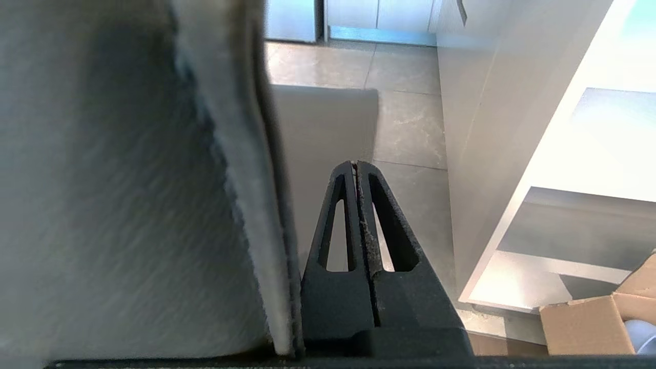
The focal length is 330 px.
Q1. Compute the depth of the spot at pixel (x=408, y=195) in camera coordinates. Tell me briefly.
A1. Estimated at 1.10m.

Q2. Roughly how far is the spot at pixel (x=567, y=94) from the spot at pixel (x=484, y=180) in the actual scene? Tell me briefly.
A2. Around 0.33m.

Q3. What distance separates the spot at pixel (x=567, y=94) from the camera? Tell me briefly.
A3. Maybe 0.44m.

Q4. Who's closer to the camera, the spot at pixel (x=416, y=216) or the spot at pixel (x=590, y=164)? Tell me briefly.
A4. Looks like the spot at pixel (x=590, y=164).

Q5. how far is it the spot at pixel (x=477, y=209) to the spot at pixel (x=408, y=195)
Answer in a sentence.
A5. I'd say 0.33m.

